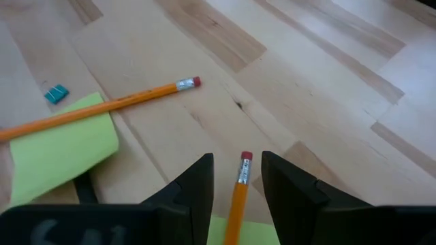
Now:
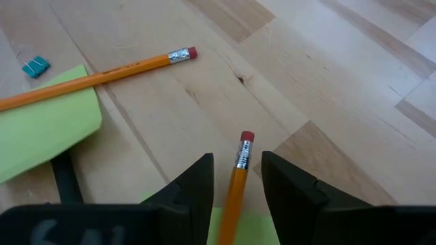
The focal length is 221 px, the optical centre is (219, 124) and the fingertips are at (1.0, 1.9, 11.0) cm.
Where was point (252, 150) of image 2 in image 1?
[251, 167]
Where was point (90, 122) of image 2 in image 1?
[108, 144]
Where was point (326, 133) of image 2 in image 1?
[314, 152]
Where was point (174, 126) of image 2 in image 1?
[182, 147]
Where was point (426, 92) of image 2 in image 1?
[395, 114]
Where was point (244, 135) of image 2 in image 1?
[243, 155]
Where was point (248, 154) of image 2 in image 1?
[248, 171]
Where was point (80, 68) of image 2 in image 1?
[96, 95]
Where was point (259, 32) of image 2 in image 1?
[254, 63]
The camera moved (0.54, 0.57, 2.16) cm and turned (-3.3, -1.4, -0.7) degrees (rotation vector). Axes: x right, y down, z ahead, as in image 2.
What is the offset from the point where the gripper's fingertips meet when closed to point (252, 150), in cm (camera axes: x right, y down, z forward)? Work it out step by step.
In image 1: (251, 167)
Lens distortion: small
Without the rotation = (251, 167) rotated by (3.3, 1.4, 0.7) degrees = (256, 154)
Parallax in x = 256 − 252 = 4 px, too small to triangulate
Depth ≈ 12.9 cm
Right of the camera = (x − centre x) × depth ÷ focal length = (252 − 219) × 12.9 ÷ 221 = 1.9 cm
Down from the camera = (y − centre y) × depth ÷ focal length = (150 − 124) × 12.9 ÷ 221 = 1.5 cm
Offset = (right, down, depth) − fingertips = (1.9, 1.5, 12.9) − (1.0, 1.9, 11.0) = (0.9, -0.4, 1.9) cm
Would closing now pinch that exact spot? no
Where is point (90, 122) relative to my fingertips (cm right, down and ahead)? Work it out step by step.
In image 1: (108, 144)
Lens distortion: small
Without the rotation = (108, 144) rotated by (3.3, 1.4, 0.7) degrees = (115, 130)
Parallax in x = 115 − 90 = 25 px
Pixels from centre = 115 − 219 = -104 px
Depth = (focal length × move right − pixels from centre × move ahead) ÷ parallax = (221 × 0.54 − (-104) × 2.16) ÷ 25 = (119.34 − (-224.64)) ÷ 25 = 343.98 ÷ 25 = 13.8 cm
Right of the camera = (x − centre x) × depth ÷ focal length = (90 − 219) × 13.8 ÷ 221 = -8.1 cm
Down from the camera = (y − centre y) × depth ÷ focal length = (122 − 124) × 13.8 ÷ 221 = -0.1 cm
Offset = (right, down, depth) − fingertips = (-8.1, -0.1, 13.8) − (1.0, 1.9, 11.0) = (-9.1, -2.0, 2.8) cm
Would closing now pinch that exact spot? no
